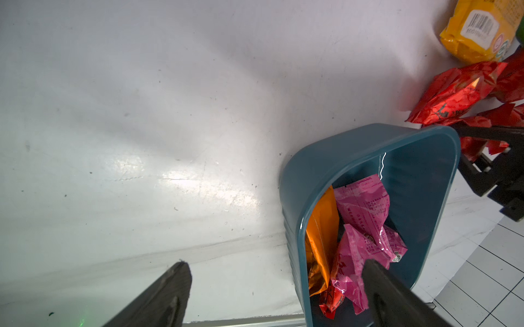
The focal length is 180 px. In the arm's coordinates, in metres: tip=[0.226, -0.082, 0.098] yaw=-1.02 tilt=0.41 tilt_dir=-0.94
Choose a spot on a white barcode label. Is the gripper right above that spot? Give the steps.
White barcode label: at (481, 25)
Going straight down, the gripper lands at: (230, 187)
Offset right in the picture: about 0.221 m
Offset up in the picture: about 0.120 m
Picture right, in the arm's axes = (cos(yaw), sin(yaw)) = (cos(-1.02), sin(-1.02)) = (0.523, -0.852)
Picture up, in the arm's axes = (-sin(yaw), cos(yaw)) = (0.852, 0.523)
Move = offset right * picture right + offset up * picture up = 0.221 * (0.523, -0.852) + 0.120 * (0.852, 0.523) = (0.218, -0.126) m
Target = tip + move = (0.226, -0.082) + (0.218, -0.126) = (0.444, -0.208) m
Length of the move = sqrt(0.218^2 + (-0.126)^2) = 0.252 m
Lined up (within 0.02 m)? 0.252 >= 0.02, so no
